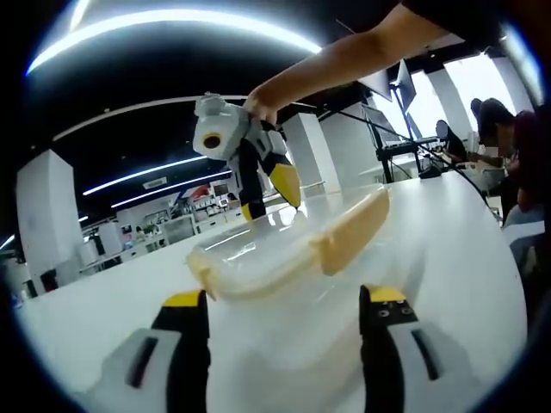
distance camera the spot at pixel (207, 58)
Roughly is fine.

Roughly 175 cm from the viewpoint.

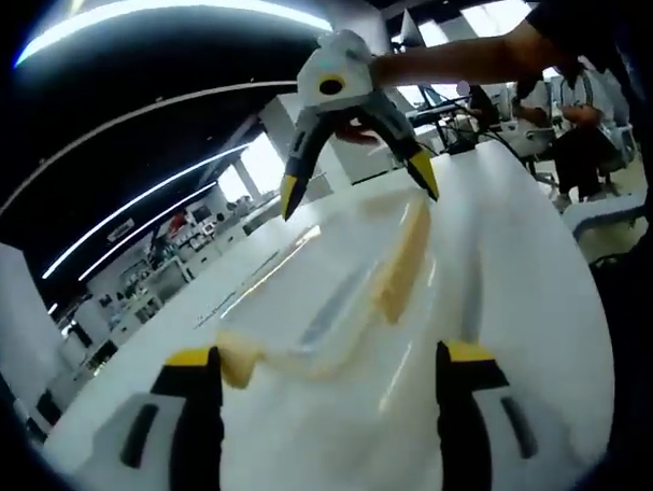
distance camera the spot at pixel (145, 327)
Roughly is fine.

Roughly 68 cm from the viewpoint.

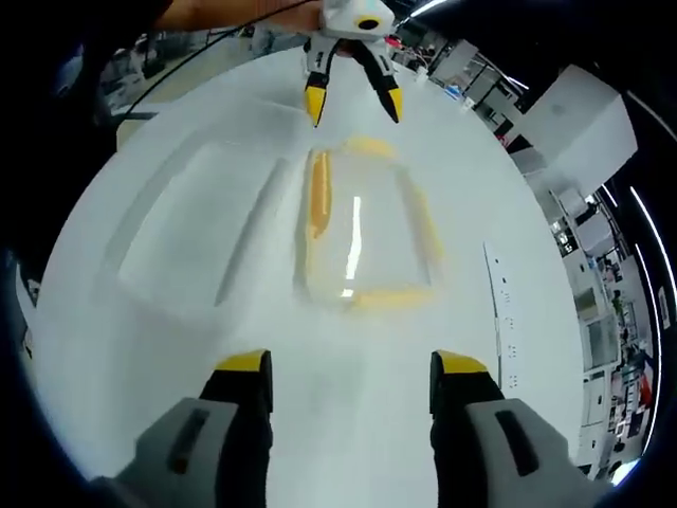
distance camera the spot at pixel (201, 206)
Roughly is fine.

Roughly 17 cm from the viewpoint.

